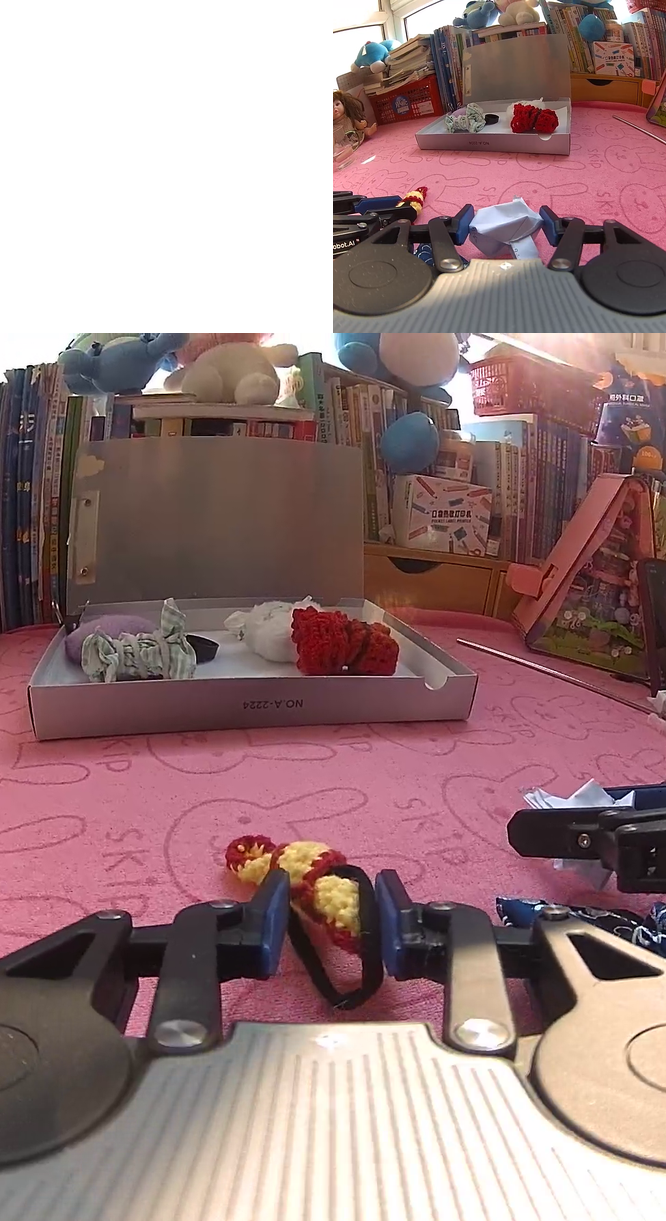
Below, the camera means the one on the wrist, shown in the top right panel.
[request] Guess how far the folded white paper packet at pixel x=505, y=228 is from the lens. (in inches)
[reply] 4.5in
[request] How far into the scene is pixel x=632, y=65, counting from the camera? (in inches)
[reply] 14.4in
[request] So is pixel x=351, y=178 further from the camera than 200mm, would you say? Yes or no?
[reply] yes
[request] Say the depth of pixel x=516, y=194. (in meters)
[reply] 0.222m
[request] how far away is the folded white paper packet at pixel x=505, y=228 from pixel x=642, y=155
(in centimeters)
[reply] 25.9cm
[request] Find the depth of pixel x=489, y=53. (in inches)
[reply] 19.1in
